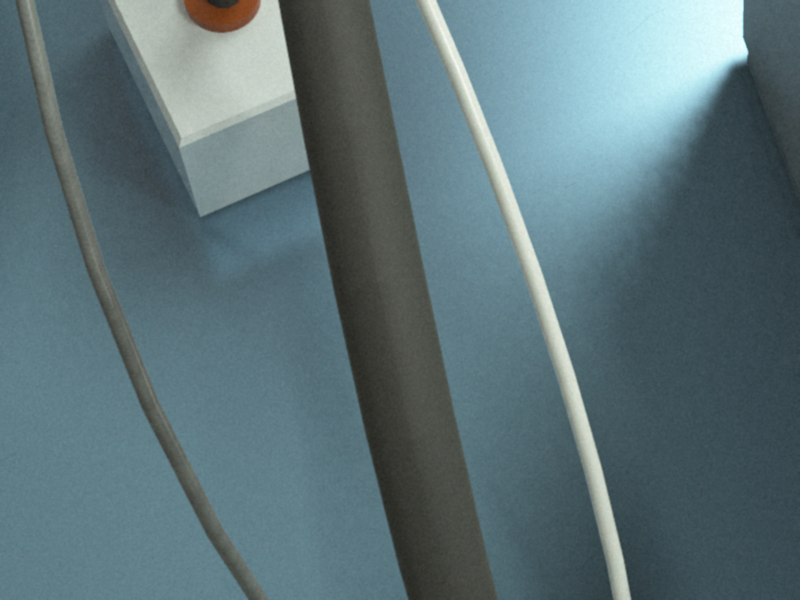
Check whether the spot at [790, 197] lies at a greater depth than the spot at [390, 175]. Answer yes or no.
yes
How far do you reckon the spot at [390, 175] is from the spot at [459, 398]?
approximately 317mm
The spot at [459, 398] — depth?
approximately 514mm
The spot at [463, 411] to the spot at [239, 46], how far?
approximately 149mm
Tell me the distance between the spot at [514, 215] and the spot at [790, 197].
approximately 198mm
From the camera, how far is the spot at [514, 215]?
approximately 383mm
Where along the depth axis is the spot at [454, 481], counting from the camera?
approximately 207mm
